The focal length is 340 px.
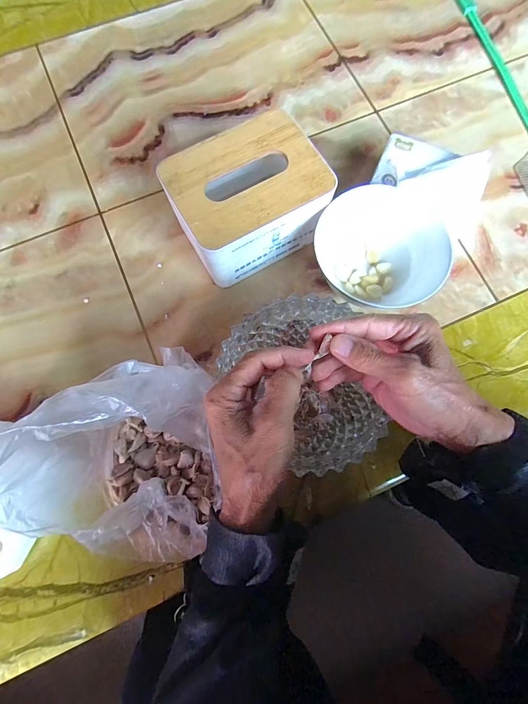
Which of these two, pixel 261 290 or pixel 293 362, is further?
pixel 261 290

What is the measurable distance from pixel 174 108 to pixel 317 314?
368 millimetres

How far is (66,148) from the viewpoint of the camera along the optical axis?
46.4cm

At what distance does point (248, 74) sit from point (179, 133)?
140 millimetres

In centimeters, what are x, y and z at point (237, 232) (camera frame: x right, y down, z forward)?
(-2.5, -11.6, 32.8)

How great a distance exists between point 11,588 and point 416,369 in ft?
1.422

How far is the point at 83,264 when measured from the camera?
0.423 meters

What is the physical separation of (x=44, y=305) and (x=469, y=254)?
529 mm

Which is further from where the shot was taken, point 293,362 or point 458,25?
point 458,25

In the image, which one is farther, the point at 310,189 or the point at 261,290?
the point at 261,290

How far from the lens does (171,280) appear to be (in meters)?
0.416

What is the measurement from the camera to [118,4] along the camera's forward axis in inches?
21.04

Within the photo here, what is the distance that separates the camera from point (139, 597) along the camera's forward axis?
1.100ft

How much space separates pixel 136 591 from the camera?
13.23 inches

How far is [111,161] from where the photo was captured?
458 millimetres

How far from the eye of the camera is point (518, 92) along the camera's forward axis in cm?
48.6

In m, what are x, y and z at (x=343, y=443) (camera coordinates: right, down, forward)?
(0.083, 0.095, 0.352)

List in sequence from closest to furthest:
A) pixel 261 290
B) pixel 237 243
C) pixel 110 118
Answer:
pixel 237 243 → pixel 261 290 → pixel 110 118

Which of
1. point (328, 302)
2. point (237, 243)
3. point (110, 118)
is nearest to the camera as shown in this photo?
point (237, 243)

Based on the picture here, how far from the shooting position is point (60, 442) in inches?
10.24

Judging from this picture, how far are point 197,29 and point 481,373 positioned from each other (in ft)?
2.120

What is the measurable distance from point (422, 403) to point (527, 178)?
418 mm

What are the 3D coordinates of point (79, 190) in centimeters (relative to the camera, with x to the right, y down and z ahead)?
(-24.4, -21.4, 44.8)
